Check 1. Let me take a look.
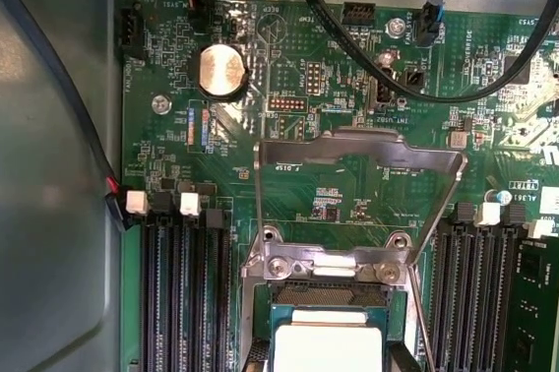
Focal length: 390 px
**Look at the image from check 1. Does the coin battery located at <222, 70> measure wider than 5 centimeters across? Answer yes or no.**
no

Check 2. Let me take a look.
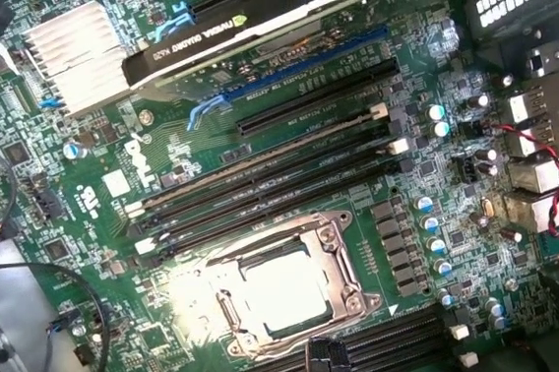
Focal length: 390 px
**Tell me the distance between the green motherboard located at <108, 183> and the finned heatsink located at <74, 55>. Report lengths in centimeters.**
6.7

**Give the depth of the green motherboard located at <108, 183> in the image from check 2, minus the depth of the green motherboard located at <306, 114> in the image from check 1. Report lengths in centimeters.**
6.2

